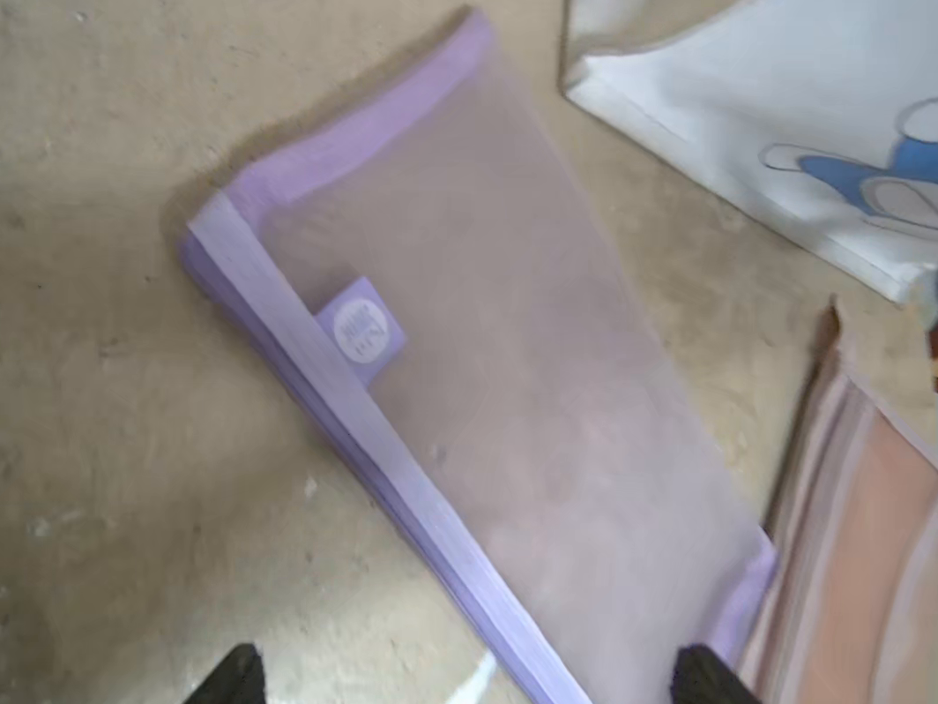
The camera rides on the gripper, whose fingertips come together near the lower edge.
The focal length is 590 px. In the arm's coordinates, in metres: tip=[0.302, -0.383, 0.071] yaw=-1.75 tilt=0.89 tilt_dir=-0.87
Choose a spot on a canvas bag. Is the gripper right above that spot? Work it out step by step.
Canvas bag: at (912, 7)
Going straight down, the gripper lands at: (323, 612)
Error right in the picture ≈ 0.122 m
Error up in the picture ≈ 0.146 m
Picture right, in the arm's axes = (cos(yaw), sin(yaw)) = (cos(-1.75), sin(-1.75)) = (-0.178, -0.984)
Picture up, in the arm's axes = (-sin(yaw), cos(yaw)) = (0.984, -0.178)
Move = error right · picture right + error up · picture up = 0.122 · (-0.178, -0.984) + 0.146 · (0.984, -0.178) = (0.122, -0.146) m
Goal = tip + move = (0.302, -0.383) + (0.122, -0.146) = (0.424, -0.529) m
Distance to move = √(0.122² + (-0.146)²) = 0.190 m
Lined up (within 0.02 m)? 0.190 ≥ 0.02, so no
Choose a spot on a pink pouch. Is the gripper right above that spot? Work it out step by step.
Pink pouch: at (857, 557)
Going straight down, the gripper lands at: (323, 612)
Error right in the picture ≈ 0.256 m
Error up in the picture ≈ -0.011 m (measured in the arm's xy plane; from this camera angle, the point appears above the landing spot)
Picture right, in the arm's axes = (cos(yaw), sin(yaw)) = (cos(-1.75), sin(-1.75)) = (-0.178, -0.984)
Picture up, in the arm's axes = (-sin(yaw), cos(yaw)) = (0.984, -0.178)
Move = error right · picture right + error up · picture up = 0.256 · (-0.178, -0.984) + (-0.011) · (0.984, -0.178) = (-0.056, -0.250) m
Goal = tip + move = (0.302, -0.383) + (-0.056, -0.250) = (0.246, -0.633) m
Distance to move = √((-0.056)² + (-0.250)²) = 0.256 m
Lined up (within 0.02 m)? 0.256 ≥ 0.02, so no
